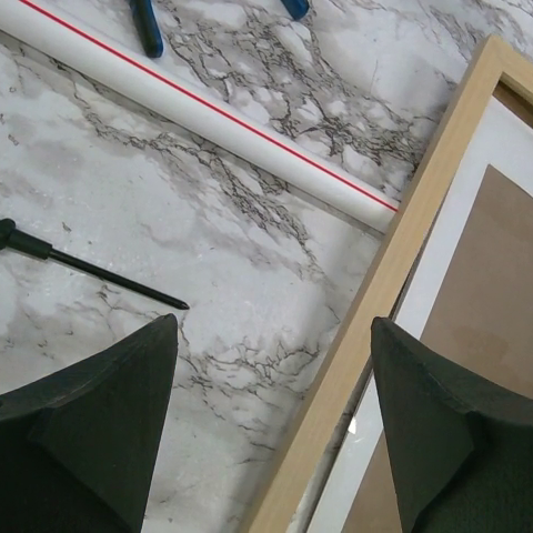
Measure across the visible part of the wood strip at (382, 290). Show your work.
True size ≈ 2.5 cm
Endpoints: (363, 281), (396, 297)
Apparent size = √((396 - 363)² + (297 - 281)²) = 37 px
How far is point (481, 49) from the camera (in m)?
0.324
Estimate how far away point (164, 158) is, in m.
0.268
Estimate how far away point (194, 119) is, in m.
0.257
